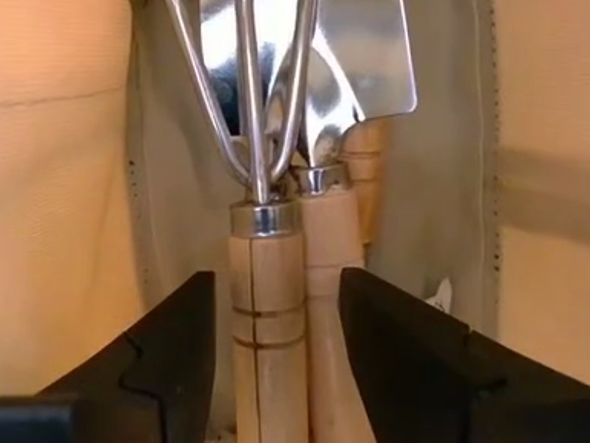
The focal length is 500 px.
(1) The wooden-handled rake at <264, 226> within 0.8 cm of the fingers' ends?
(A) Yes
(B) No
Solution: (B) No
